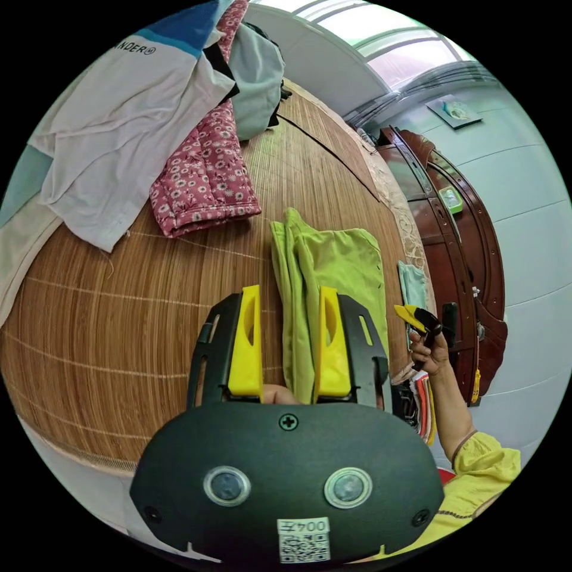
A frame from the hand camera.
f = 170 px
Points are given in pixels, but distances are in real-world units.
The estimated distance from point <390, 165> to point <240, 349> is 195 centimeters.
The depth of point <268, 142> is 34 centimeters.
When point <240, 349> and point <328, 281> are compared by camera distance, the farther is point <328, 281>.
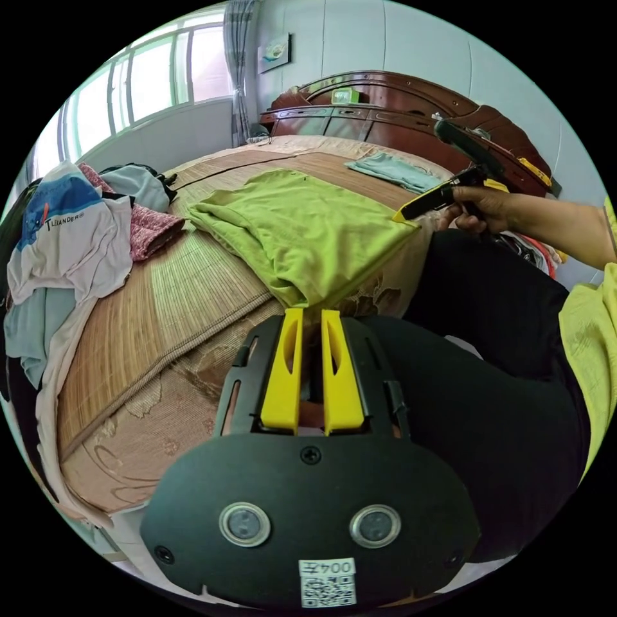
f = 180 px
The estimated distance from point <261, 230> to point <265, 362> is 24 centimeters.
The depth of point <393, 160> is 70 centimeters.
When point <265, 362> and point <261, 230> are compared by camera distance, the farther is point <261, 230>.
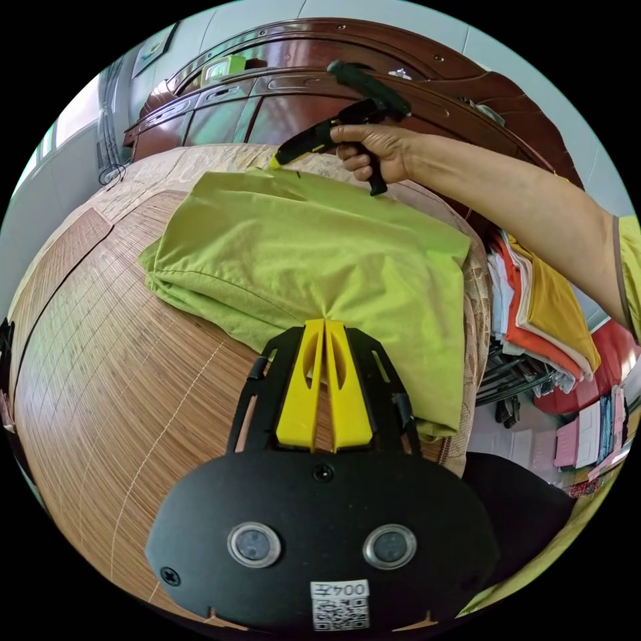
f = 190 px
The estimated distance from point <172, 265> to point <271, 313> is 16 centimeters.
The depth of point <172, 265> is 19 centimeters.
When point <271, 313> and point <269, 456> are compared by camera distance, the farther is point <271, 313>.
